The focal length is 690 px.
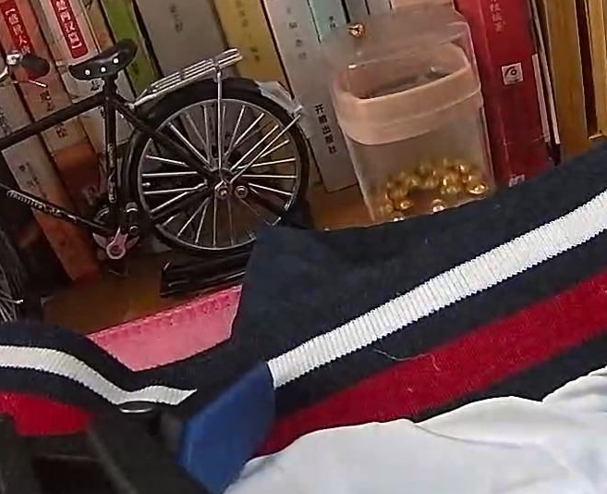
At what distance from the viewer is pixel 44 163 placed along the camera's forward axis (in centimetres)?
24.1

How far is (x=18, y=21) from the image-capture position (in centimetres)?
22.4

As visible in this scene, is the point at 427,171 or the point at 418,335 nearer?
the point at 418,335

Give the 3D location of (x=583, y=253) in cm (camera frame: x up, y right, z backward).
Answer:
(-0.2, 6.2, -14.4)

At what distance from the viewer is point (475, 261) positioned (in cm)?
15.6

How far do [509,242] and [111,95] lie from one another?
14.4cm

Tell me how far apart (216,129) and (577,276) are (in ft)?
0.462

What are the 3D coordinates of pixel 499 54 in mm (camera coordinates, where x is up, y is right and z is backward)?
(65, 64, -217)

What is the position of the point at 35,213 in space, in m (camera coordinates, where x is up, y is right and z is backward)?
(0.011, -0.102, -0.246)

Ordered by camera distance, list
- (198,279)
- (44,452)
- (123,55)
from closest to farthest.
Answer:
(44,452)
(123,55)
(198,279)

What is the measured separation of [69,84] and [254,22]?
71mm

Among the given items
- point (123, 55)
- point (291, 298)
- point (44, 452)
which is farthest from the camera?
point (123, 55)

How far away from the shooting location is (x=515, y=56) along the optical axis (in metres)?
0.218

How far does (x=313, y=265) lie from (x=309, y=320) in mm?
21

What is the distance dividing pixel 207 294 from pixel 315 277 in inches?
3.18

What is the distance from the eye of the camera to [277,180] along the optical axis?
0.249m

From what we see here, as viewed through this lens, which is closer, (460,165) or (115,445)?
(115,445)

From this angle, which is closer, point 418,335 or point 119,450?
point 119,450

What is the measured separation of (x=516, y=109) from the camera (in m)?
0.227

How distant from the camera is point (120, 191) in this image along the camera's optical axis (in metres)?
0.243

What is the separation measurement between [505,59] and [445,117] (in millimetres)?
29

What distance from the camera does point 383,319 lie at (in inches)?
5.93

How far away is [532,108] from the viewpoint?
22.7 centimetres
